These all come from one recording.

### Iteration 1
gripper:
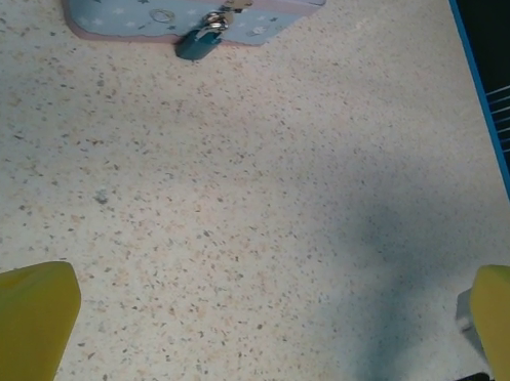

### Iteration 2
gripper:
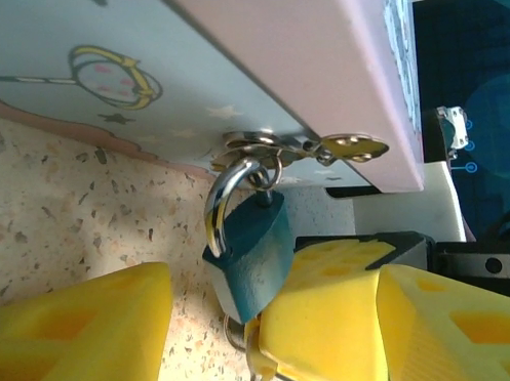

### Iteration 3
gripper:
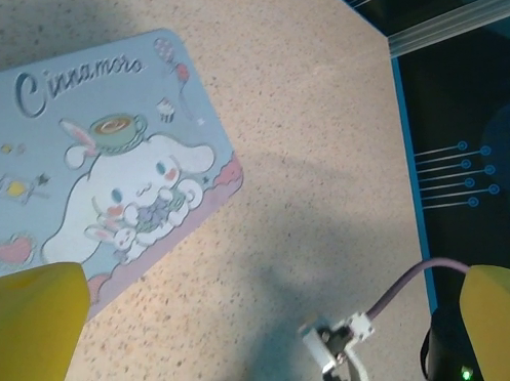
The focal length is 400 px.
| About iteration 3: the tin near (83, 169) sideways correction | 10.2 cm left. |
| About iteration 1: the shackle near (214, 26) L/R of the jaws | Left. |
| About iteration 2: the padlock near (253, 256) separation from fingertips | 0.9 cm. |
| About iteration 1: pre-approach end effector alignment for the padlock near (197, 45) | 5.5 cm left, 0.3 cm up. |
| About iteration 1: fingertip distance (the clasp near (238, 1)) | 20.3 cm. |
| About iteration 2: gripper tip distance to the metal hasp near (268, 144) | 3.4 cm. |
